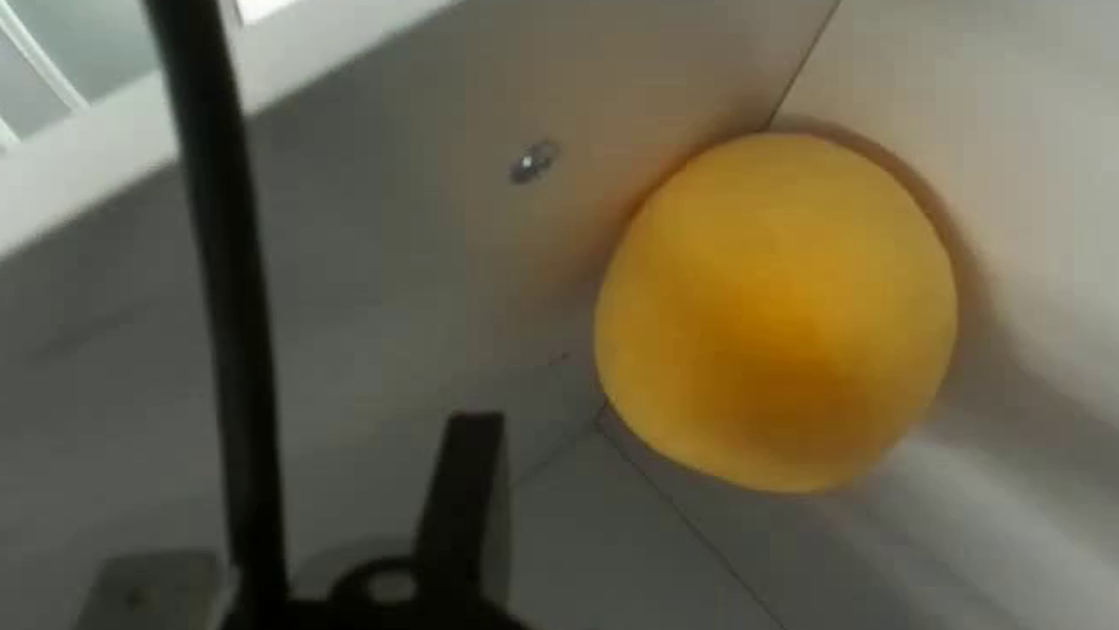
what is distance of the round yellow-orange toy fruit to the camera
22.1 centimeters.
How much is the width of the round yellow-orange toy fruit?
6.6 centimeters.
